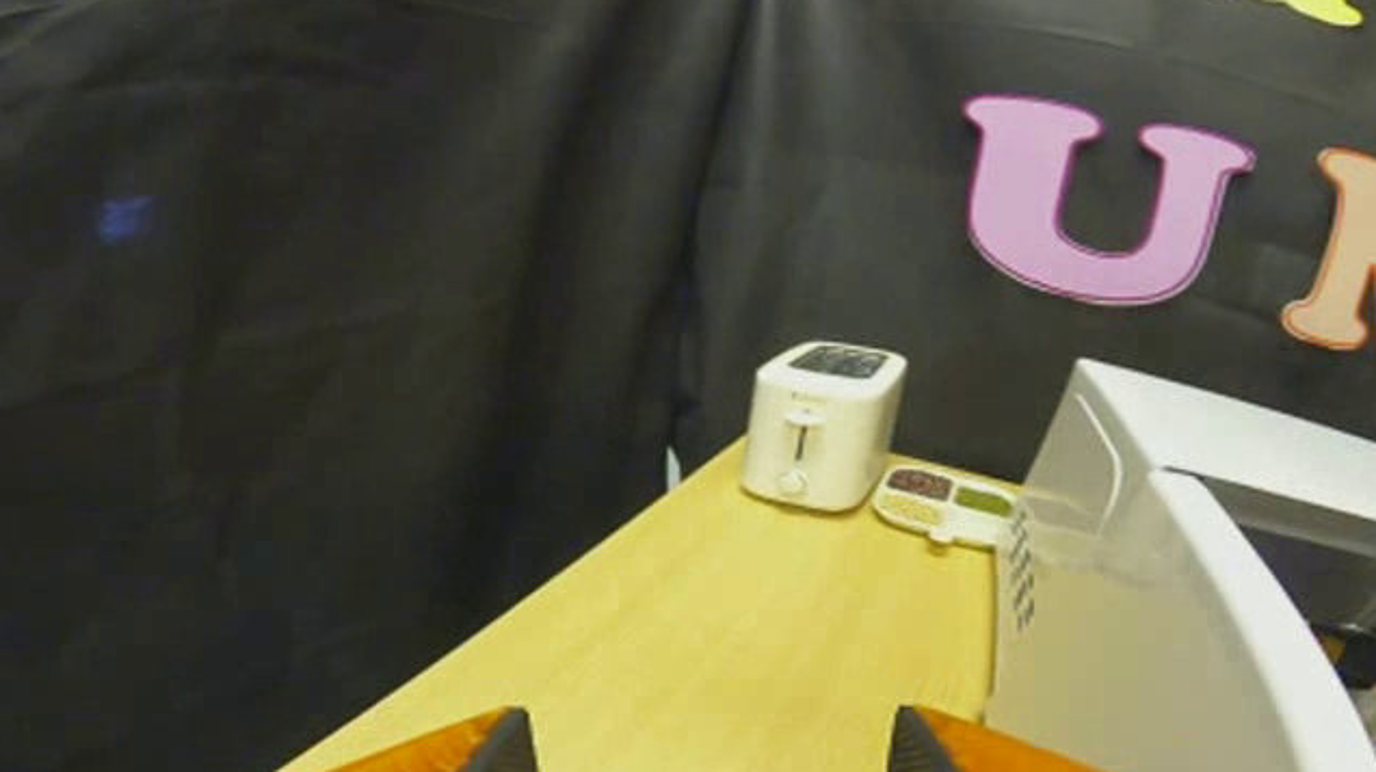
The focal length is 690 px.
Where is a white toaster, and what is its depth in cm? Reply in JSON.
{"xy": [821, 424], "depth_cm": 60.4}
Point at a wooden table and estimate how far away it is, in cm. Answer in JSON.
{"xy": [725, 695], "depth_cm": 40.1}
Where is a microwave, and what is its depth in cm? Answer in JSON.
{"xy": [1288, 487], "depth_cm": 27.3}
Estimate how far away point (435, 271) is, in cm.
52.8
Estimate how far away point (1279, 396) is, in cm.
58.7
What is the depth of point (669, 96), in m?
0.665
